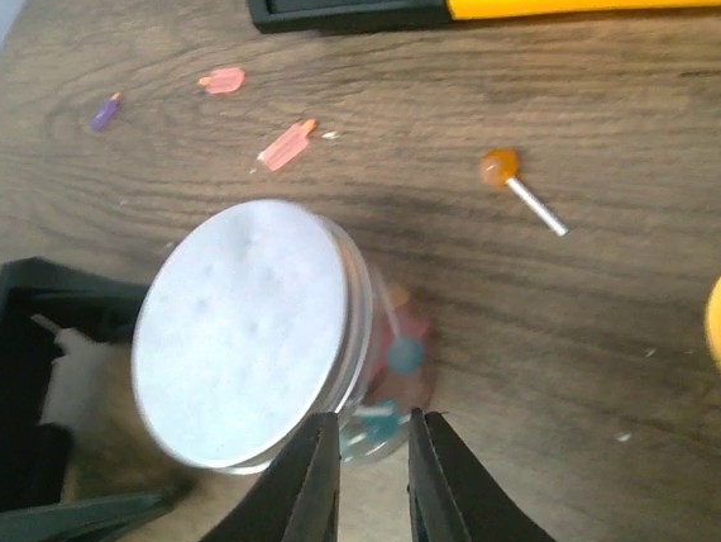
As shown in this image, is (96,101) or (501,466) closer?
(501,466)

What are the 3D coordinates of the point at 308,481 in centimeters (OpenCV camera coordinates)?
(-0.7, 2.9, 6.9)

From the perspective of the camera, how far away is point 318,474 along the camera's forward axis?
7.5cm

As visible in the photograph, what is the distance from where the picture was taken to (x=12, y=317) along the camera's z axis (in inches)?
9.11

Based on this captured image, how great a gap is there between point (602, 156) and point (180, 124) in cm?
26.3

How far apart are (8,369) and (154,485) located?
3.40 inches

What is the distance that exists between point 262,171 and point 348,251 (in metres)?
0.148

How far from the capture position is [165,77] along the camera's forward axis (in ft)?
1.177

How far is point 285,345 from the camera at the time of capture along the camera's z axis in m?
0.135

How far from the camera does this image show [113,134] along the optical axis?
370 mm

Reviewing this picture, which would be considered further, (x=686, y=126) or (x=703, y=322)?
(x=686, y=126)

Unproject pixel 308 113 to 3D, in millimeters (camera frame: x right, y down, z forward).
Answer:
(-29, -86, 269)

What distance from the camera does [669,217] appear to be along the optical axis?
16.3cm

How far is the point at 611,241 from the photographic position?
170 mm

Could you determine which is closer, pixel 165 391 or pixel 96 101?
pixel 165 391

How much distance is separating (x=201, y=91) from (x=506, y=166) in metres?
0.230

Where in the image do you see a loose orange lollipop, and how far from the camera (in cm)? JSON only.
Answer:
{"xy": [515, 182], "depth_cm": 19.0}

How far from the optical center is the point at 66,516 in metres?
0.186
